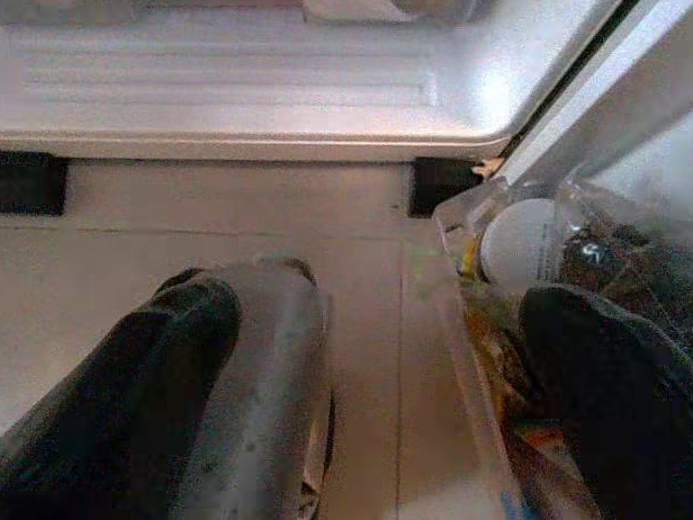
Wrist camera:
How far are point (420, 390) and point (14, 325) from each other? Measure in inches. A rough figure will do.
19
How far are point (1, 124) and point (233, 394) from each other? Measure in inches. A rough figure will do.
21
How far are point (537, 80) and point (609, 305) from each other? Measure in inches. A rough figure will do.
15
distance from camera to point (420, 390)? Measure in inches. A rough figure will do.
20
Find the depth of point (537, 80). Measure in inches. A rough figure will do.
16
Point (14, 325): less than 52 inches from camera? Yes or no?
Yes
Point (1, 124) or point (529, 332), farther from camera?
point (1, 124)
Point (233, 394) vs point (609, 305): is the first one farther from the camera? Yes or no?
Yes
